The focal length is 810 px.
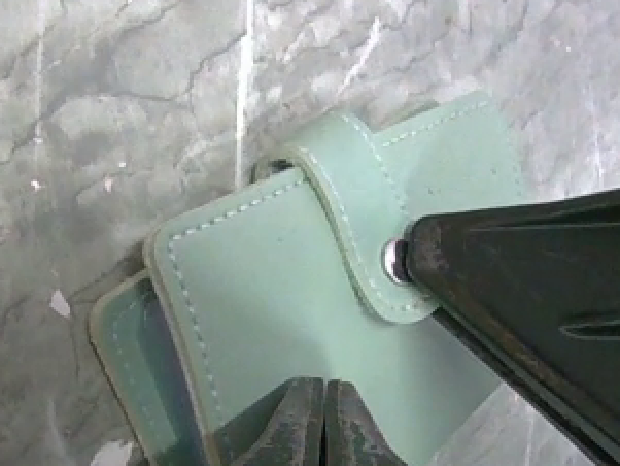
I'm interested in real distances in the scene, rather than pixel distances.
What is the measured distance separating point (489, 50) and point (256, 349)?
0.389ft

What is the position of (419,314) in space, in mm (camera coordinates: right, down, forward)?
(22, 17, 162)

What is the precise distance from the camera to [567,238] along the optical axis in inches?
5.72

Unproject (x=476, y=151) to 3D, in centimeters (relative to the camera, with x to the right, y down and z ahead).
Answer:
(3.9, -1.9, 18.8)

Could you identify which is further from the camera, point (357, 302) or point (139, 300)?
point (357, 302)

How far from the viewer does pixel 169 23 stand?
0.468 ft

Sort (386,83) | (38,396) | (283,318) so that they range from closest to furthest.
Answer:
(38,396), (283,318), (386,83)

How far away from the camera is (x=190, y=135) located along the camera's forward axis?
5.74 inches

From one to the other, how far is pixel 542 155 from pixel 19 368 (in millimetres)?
172

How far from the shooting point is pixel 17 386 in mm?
123

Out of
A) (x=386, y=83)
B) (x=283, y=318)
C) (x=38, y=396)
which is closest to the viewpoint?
(x=38, y=396)

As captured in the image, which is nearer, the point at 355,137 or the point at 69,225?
the point at 69,225

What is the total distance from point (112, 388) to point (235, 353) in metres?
0.022

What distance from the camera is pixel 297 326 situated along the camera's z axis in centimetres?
14.8

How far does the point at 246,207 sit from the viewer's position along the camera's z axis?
139 millimetres

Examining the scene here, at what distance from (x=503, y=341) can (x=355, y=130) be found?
4.9cm

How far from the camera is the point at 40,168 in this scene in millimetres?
125

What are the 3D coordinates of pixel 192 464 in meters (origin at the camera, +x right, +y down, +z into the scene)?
(-0.021, 0.043, 0.145)

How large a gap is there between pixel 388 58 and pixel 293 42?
0.030m

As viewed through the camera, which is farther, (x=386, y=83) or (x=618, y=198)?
(x=386, y=83)

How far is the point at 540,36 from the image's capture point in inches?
9.41

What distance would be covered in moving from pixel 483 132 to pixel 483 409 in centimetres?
8.0

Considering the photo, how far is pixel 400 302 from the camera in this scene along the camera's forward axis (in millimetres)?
160
